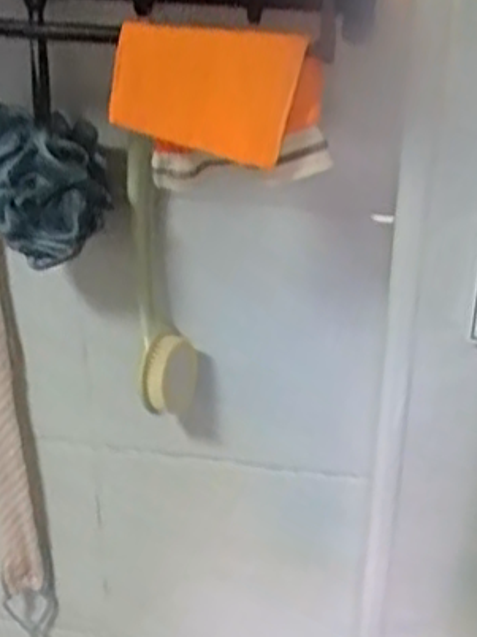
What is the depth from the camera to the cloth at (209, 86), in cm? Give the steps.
Edges: (112, 67), (293, 105)
Actual size parallel to the image plane ≈ 13.0 cm
Size in pixels = √((293 − 112)² + (105 − 67)²) = 185 px
Focal length ≈ 920 px
Distance from the camera = focal length × actual size / size in pixels = 920 × 13.0 / 185 = 64.6 cm
